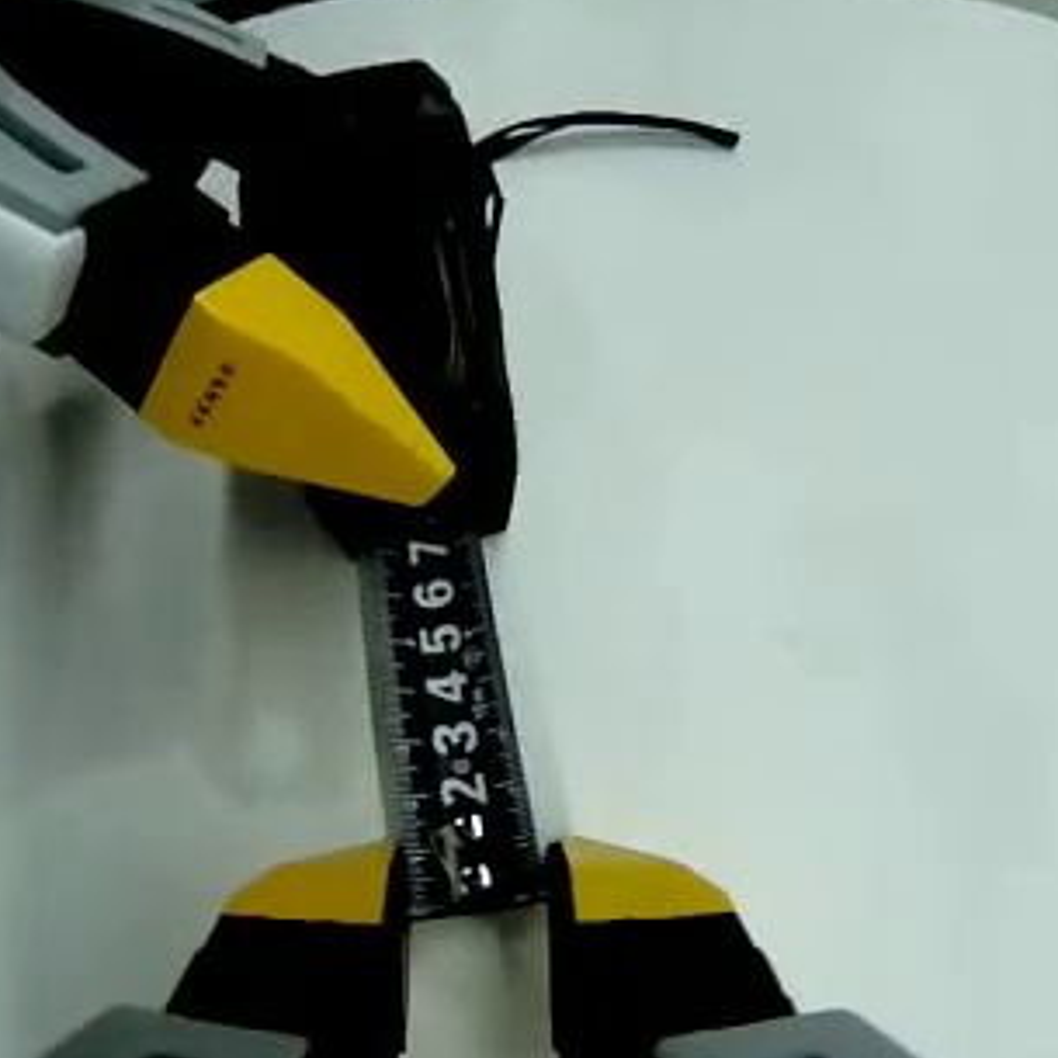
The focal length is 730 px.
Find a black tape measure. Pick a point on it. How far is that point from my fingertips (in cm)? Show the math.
Where the fingertips would meet: pixel (503, 836), depth ≈ 12.5 cm
Black tape measure: pixel (466, 841), depth ≈ 11.4 cm
Ahead = object depth − fingertip depth = 11.4 − 12.5 = -1.1 cm
Right of the fingertips ≈ -0.7 cm
Down from the fingertips ≈ -0.5 cm
Total distance = √(ahead² + right² + down²) = √((-1.1)² + (-0.7)² + (-0.5)²) = 1.4 cm
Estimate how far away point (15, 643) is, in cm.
15.7
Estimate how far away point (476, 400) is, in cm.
13.2
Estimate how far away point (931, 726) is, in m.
0.131
